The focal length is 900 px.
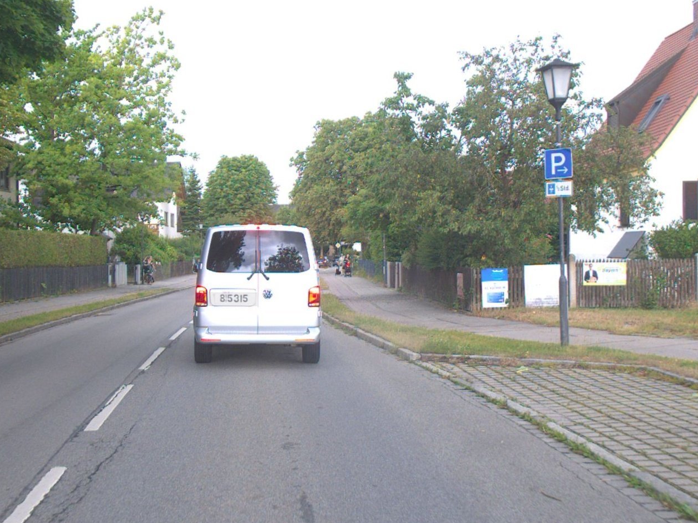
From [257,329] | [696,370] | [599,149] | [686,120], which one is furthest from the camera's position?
[686,120]

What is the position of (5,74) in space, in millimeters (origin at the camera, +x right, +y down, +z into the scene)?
(-5537, -2878, 14175)

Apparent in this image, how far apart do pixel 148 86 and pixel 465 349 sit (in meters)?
31.8

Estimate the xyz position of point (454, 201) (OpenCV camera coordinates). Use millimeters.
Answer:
(2665, -1445, 22902)

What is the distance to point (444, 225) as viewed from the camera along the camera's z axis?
2253 cm

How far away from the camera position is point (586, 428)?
8279 millimetres

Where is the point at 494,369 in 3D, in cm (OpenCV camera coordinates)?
(197, 140, 1236)

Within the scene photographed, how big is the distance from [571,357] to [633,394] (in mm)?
2472

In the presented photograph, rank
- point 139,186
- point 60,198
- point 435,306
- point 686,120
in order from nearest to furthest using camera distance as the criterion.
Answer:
point 435,306
point 686,120
point 60,198
point 139,186

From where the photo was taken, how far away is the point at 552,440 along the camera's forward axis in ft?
25.6

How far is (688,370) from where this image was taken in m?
11.0

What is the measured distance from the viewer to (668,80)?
31870mm

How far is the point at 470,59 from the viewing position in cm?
2118

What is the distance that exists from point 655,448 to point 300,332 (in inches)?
233

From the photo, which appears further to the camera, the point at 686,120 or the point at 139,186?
the point at 139,186

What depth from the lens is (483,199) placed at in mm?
24911

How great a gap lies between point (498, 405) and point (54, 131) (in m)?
32.3

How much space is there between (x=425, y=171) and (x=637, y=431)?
1567 centimetres

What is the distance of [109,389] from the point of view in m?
10.8

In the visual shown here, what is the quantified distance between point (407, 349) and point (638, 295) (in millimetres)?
8956

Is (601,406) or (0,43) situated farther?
(0,43)

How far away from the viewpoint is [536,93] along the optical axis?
20331 millimetres

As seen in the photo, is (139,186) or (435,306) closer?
(435,306)
